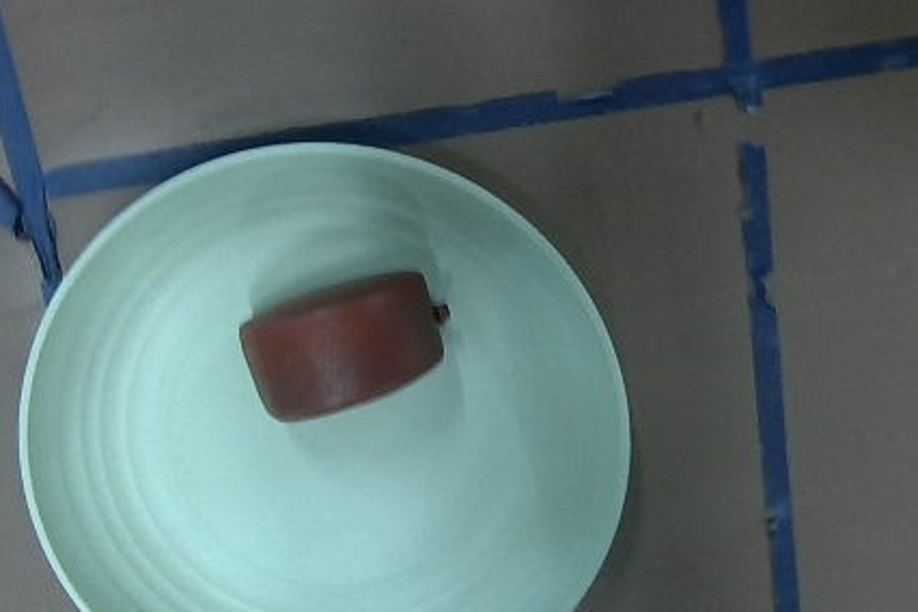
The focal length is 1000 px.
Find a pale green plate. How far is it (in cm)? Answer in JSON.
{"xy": [358, 565], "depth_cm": 36.2}
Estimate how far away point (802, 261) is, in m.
0.348
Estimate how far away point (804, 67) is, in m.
0.331
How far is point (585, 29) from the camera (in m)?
0.324
